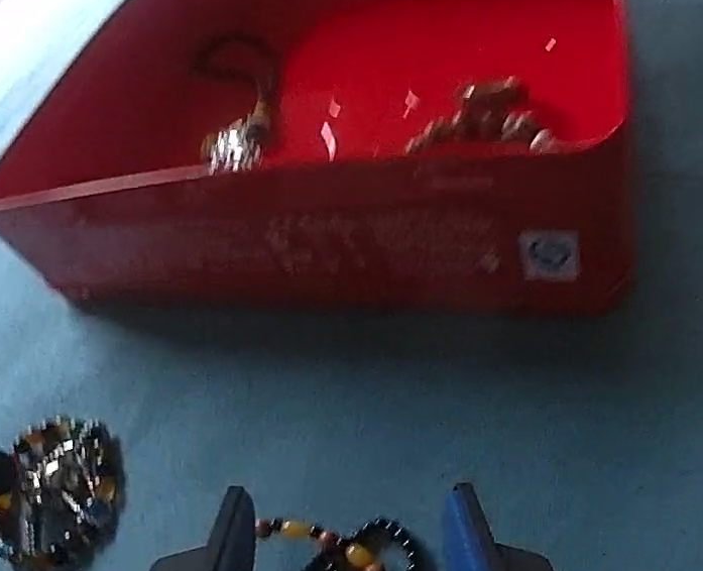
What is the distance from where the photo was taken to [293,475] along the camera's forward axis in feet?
0.596

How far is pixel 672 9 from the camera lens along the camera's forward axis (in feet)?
0.828

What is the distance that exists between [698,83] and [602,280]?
0.409ft

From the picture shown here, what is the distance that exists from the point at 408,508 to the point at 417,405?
3.2 cm

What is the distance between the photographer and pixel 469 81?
263mm

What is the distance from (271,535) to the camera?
0.172 m

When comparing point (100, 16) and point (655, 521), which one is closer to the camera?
point (655, 521)

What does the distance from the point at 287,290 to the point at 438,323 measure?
5.1 cm

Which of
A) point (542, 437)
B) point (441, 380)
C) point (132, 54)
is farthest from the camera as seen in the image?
point (132, 54)

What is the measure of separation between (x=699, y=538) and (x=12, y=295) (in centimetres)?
31.7

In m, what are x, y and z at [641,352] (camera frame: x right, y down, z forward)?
(0.085, 0.018, 0.166)

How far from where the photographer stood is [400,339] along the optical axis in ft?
0.647

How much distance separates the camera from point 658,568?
0.131 m

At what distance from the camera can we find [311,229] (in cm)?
17.6

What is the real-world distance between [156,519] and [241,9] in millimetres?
309

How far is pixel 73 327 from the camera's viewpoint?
257 mm

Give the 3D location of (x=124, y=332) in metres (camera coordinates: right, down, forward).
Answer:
(-0.094, 0.018, 0.243)

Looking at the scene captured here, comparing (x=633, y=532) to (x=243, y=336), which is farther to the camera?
(x=243, y=336)

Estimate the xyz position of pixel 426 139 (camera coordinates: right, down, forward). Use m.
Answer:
(0.029, -0.057, 0.235)

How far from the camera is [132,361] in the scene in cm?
23.3

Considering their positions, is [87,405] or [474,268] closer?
[474,268]

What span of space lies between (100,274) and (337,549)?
0.485 ft

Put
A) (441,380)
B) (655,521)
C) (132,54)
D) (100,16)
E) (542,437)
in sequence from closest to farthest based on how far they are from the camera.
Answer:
(655,521) < (542,437) < (441,380) < (132,54) < (100,16)
